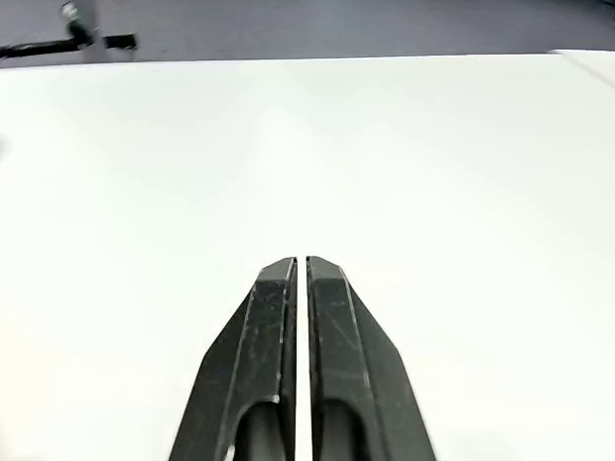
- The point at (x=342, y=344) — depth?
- About 6.1 cm
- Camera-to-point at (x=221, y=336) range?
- About 6.4 cm
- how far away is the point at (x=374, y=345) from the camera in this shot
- About 6.2 cm
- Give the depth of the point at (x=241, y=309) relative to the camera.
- About 6.9 cm
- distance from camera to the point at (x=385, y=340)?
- About 6.3 cm
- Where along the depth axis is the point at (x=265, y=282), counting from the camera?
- About 7.7 cm
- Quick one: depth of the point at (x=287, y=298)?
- About 7.2 cm
